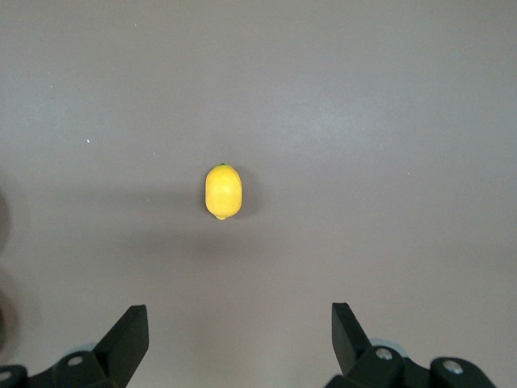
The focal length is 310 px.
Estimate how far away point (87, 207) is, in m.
0.559
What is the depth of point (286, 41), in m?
0.511
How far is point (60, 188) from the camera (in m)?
0.555
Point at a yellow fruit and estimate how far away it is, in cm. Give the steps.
Location: (223, 189)
Edge pixels: (223, 164), (223, 219)
Size in pixels = 219 - 164 = 55 px
Actual size: about 9.0 cm
Distance = focal length * actual size / size in pixels = 310 * 9.0 / 55 = 50.7 cm
